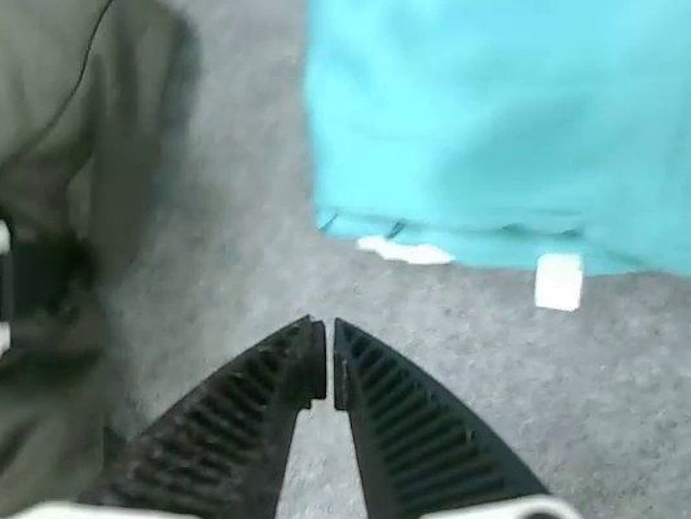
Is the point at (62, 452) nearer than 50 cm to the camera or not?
Yes
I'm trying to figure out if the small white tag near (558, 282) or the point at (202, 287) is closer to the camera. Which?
The small white tag near (558, 282)
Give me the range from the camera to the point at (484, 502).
8.3 cm
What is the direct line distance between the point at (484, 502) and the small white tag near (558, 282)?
13.3 cm
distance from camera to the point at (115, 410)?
26.7 cm
